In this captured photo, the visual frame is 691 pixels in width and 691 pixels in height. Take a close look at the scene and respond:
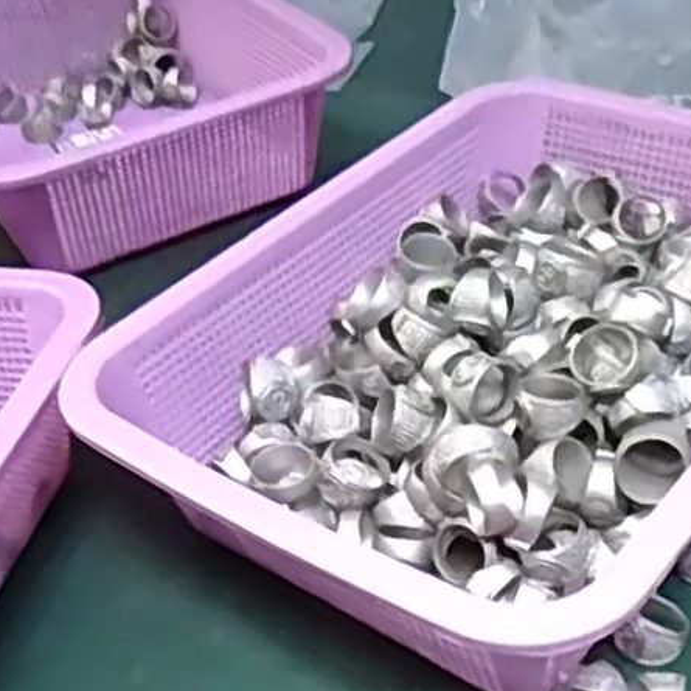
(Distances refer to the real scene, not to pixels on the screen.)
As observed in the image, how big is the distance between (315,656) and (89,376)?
129mm

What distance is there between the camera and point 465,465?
365mm

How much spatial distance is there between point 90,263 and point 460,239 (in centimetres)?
20.9

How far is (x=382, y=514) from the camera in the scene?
1.301ft

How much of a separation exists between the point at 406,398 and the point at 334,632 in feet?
0.292

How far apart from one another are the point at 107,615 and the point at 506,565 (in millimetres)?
145

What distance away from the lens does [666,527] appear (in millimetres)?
304

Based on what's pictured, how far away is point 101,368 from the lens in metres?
0.401

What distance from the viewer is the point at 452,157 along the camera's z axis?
0.523 meters

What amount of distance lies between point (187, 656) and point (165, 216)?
298mm

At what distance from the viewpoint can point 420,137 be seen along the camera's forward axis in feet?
1.673

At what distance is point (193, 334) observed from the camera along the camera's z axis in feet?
1.408

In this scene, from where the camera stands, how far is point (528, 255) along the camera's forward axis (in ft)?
1.474

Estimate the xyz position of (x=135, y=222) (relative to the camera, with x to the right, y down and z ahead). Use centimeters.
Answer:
(-11.1, -6.4, 60.3)

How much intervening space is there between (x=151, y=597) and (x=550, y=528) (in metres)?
0.147

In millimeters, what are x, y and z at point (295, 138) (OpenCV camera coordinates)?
(-27, -111, 623)

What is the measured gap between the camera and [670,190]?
51.0cm

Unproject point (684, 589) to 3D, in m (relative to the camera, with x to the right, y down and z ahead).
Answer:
(0.121, 0.087, 0.382)
